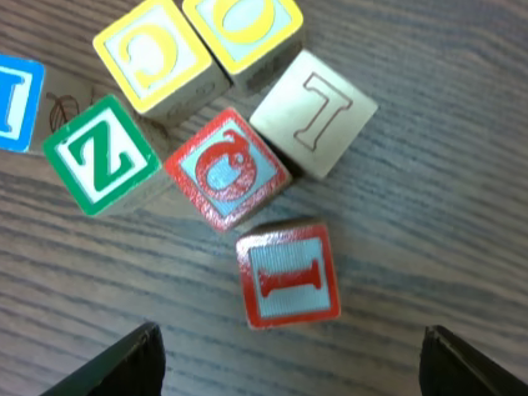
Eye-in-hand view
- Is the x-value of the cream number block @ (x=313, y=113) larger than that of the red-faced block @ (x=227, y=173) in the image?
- Yes.
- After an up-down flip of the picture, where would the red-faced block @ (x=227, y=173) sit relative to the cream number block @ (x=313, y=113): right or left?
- Left.
